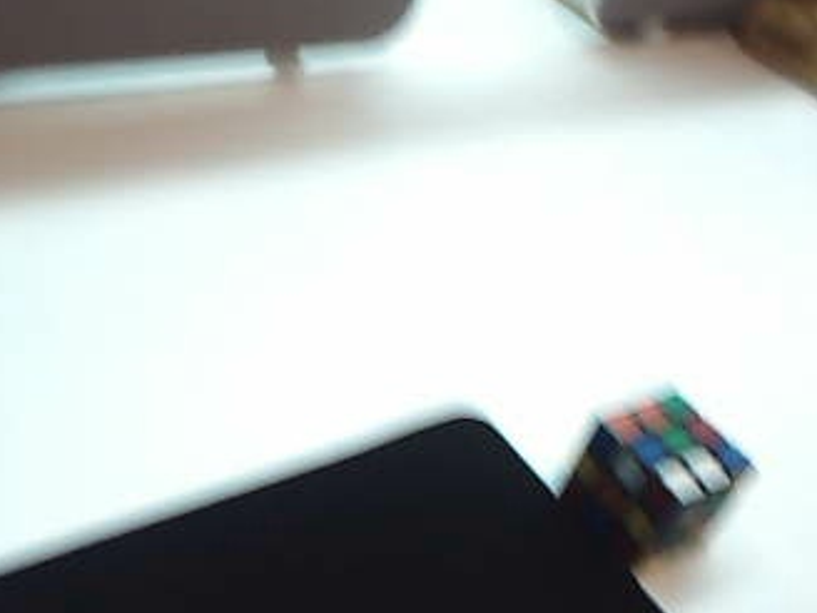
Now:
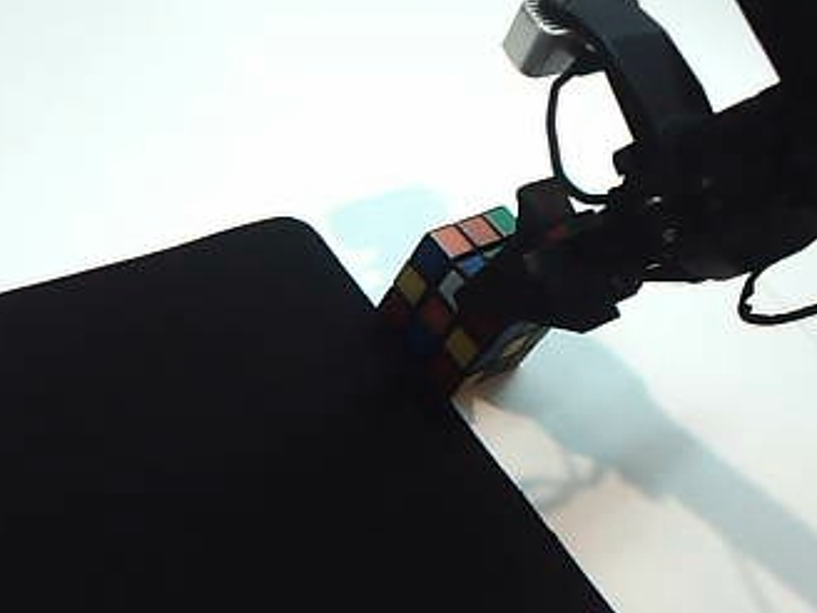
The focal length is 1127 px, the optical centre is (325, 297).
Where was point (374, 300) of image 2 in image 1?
[554, 487]
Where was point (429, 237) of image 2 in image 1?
[604, 428]
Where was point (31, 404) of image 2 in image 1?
[237, 598]
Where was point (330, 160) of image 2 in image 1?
[501, 357]
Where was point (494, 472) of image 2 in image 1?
out of view
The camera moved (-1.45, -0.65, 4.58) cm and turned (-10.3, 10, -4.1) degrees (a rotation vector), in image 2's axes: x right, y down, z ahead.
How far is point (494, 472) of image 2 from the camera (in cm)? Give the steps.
Same point in image 1: out of view, so can't triangulate
Depth ≈ 50.5 cm
